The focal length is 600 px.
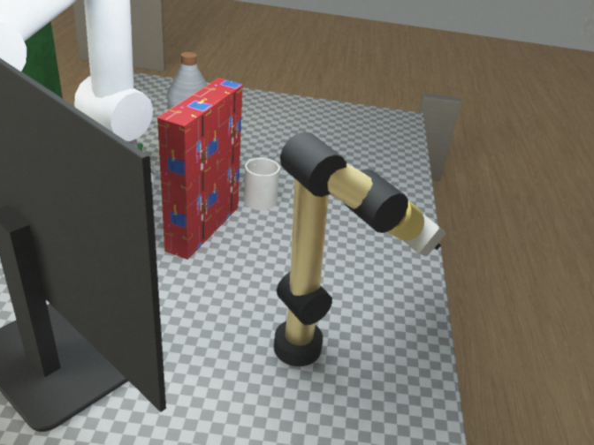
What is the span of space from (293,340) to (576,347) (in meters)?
1.798

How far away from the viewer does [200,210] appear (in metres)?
1.138

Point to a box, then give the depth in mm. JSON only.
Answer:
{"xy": [200, 165], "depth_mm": 1081}

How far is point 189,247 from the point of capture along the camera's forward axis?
114.6 centimetres

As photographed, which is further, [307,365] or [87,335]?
[307,365]

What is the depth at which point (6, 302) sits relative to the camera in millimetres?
1030

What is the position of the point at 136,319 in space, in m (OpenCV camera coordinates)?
(-0.171, 0.103, 0.648)

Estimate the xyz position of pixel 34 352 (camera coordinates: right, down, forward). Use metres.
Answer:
(-0.379, 0.189, 0.885)

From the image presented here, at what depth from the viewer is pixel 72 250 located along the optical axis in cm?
69.8

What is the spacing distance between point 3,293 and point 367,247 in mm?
677

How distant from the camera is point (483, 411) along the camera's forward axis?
2042 millimetres

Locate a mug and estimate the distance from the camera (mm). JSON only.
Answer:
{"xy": [261, 185], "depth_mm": 1272}

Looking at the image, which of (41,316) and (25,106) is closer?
(25,106)

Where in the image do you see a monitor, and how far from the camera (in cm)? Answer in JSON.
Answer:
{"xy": [49, 233], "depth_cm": 72.6}

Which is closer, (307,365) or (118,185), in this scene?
(118,185)

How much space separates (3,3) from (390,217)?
0.664m

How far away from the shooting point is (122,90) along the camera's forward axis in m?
1.152

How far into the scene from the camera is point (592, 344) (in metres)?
2.347

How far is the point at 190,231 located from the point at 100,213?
52.3 cm

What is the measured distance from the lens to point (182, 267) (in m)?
1.139
